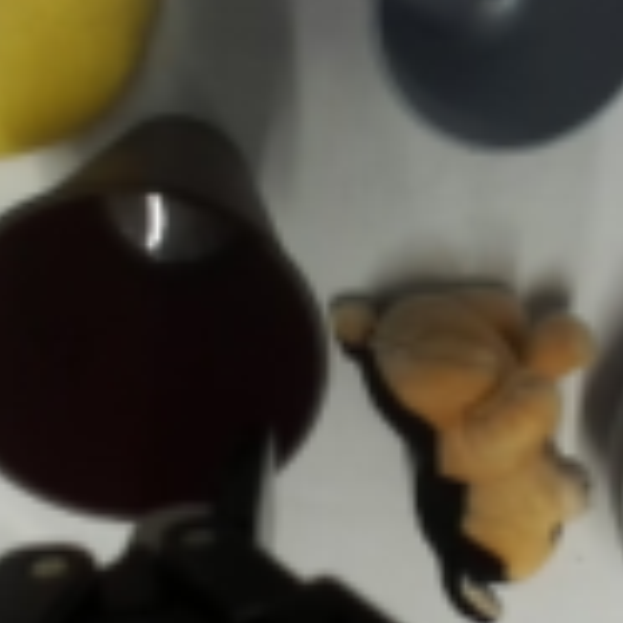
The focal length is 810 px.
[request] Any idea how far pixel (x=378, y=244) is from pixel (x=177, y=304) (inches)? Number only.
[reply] 3.3
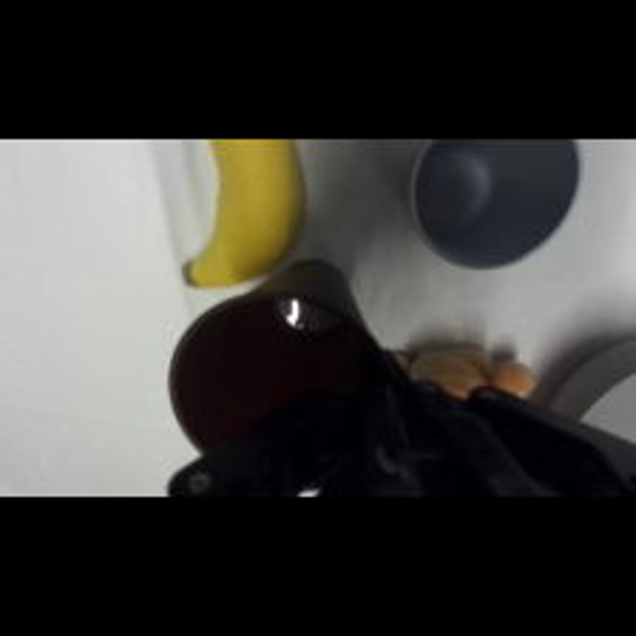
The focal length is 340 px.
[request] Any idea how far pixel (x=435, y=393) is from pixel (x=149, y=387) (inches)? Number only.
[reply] 10.8
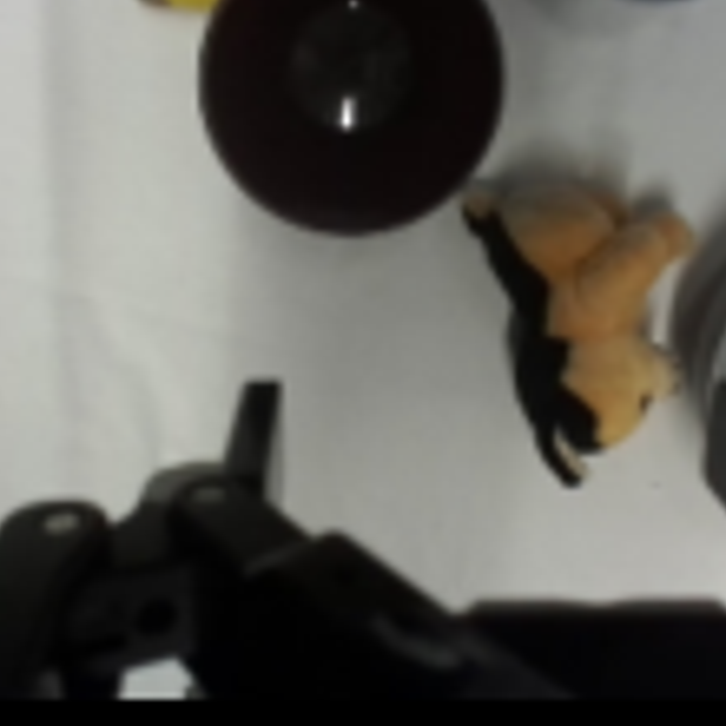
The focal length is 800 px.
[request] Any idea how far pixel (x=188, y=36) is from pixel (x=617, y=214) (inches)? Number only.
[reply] 8.2
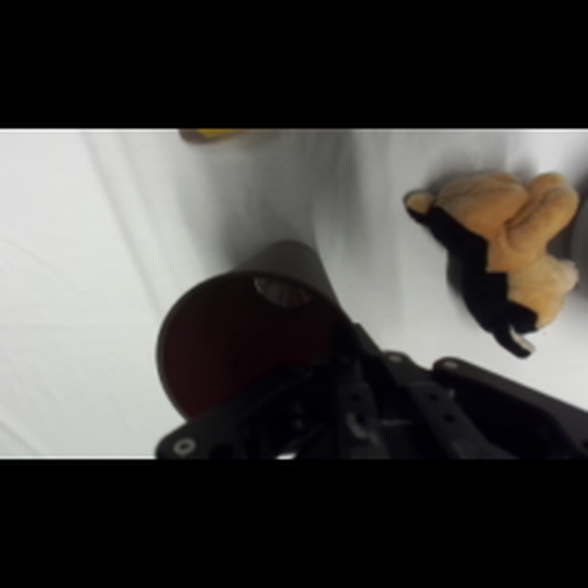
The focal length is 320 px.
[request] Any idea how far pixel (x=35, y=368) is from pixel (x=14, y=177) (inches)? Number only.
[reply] 6.7
